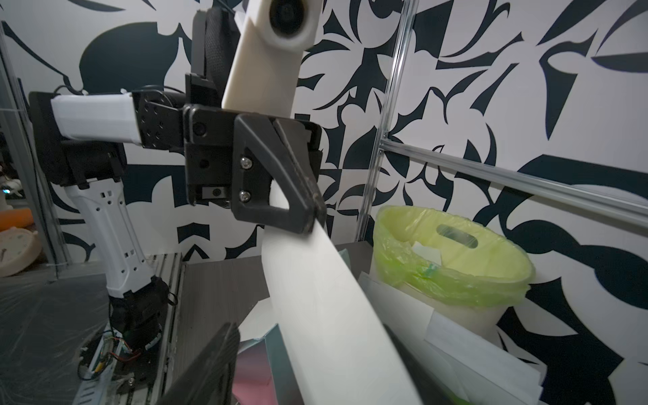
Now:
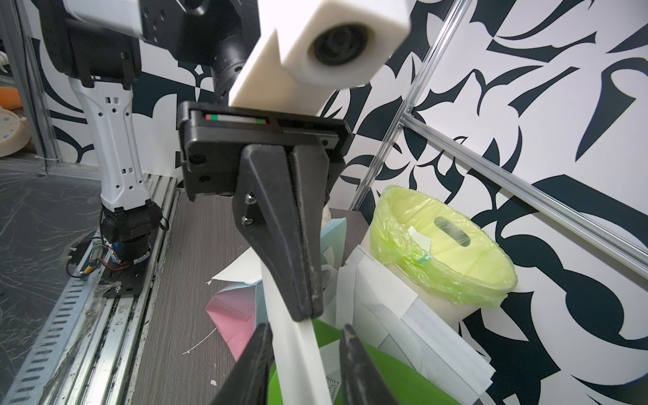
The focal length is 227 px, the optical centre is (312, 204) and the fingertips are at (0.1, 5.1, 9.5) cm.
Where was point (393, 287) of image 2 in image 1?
[408, 307]
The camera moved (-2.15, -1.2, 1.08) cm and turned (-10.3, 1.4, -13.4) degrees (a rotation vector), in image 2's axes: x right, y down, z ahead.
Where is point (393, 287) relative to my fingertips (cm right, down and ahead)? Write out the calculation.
In image 1: (408, 307)
Lens distortion: small, but non-square pixels can throw off triangulation
Depth ≈ 32.7 cm
Right of the camera ≈ 11.7 cm
Down from the camera ≈ 11.2 cm
From the fingertips = (right, down, depth) - fingertips = (11.7, 11.2, 32.7) - (0.1, 5.1, 9.5) = (11.6, 6.1, 23.2) cm
Between the fingers? no
